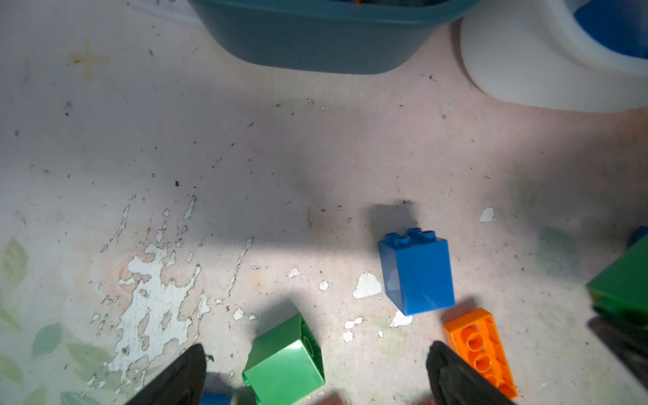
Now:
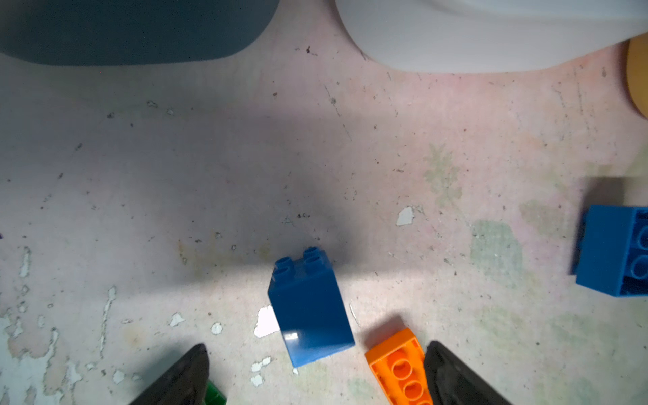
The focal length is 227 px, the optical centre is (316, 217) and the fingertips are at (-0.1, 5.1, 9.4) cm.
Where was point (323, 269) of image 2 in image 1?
[435, 240]
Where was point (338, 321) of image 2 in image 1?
[444, 283]
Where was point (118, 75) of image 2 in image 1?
[291, 76]
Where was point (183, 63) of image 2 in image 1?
[339, 74]
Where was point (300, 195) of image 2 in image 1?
[408, 186]
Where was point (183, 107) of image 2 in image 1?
[332, 106]
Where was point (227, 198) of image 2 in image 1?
[351, 180]
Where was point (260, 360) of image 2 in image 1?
[353, 319]
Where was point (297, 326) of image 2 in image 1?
[413, 282]
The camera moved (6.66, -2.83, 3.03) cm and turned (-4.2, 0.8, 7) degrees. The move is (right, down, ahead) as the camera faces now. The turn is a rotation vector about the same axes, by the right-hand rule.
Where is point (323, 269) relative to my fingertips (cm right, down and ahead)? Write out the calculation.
Match in image 1: (435, 240)
Lens distortion: small
Corrected for the turn = (435, 240) rotated by (4.2, -0.8, -7) degrees = (432, 209)
Shift in x = 432 - 323 = 109 px
Pixels from centre = 432 - 316 = 116 px
Depth = (focal length · move right - pixels from centre · move ahead) / shift = (227 · 6.66 - 116 · 3.03) / 109 = (1511.82 - 351.48) / 109 = 1160.34 / 109 = 10.6 cm
Right of the camera = (x - centre x) · depth / focal length = (323 - 316) · 10.6 / 227 = 0.3 cm
Down from the camera = (y - centre y) · depth / focal length = (269 - 217) · 10.6 / 227 = 2.4 cm
Offset = (right, down, depth) - fingertips = (0.3, 2.4, 10.6) - (-0.1, 5.1, 9.4) = (0.4, -2.7, 1.2) cm
Between the fingers? no
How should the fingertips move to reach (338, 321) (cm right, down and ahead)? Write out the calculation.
Match in image 1: (444, 283)
Lens distortion: small
Corrected for the turn = (444, 283) rotated by (4.2, -0.8, -7) degrees = (444, 250)
Shift in x = 444 - 338 = 106 px
Pixels from centre = 444 - 316 = 128 px
Depth = (focal length · move right - pixels from centre · move ahead) / shift = (227 · 6.66 - 128 · 3.03) / 106 = (1511.82 - 387.84) / 106 = 1123.98 / 106 = 10.6 cm
Right of the camera ≈ 1.0 cm
Down from the camera ≈ 4.5 cm
Offset = (right, down, depth) - fingertips = (1.0, 4.5, 10.6) - (-0.1, 5.1, 9.4) = (1.1, -0.6, 1.2) cm
Between the fingers? maybe
